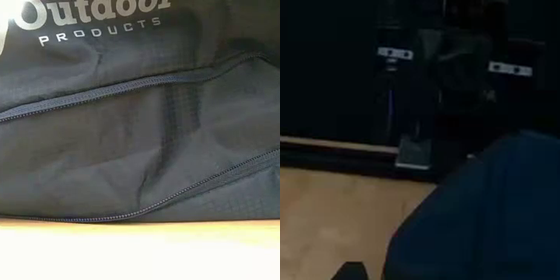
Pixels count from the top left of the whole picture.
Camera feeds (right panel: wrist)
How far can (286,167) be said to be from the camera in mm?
767

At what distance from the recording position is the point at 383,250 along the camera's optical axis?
0.53 metres

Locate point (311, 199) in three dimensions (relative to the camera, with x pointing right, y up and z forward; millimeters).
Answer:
(-145, -79, 649)

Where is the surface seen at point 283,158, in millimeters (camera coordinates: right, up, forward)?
(-218, -28, 777)

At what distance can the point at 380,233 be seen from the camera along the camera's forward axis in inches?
22.56

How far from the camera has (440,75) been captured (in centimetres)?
53.7

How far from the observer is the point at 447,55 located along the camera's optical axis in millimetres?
543

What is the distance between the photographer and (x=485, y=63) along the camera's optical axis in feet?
1.85

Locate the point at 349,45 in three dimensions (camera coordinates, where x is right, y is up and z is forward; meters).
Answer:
(-0.199, 0.262, 1.402)

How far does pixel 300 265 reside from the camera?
475 millimetres

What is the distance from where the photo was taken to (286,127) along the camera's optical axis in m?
1.44

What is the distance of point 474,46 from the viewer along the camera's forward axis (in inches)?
21.82
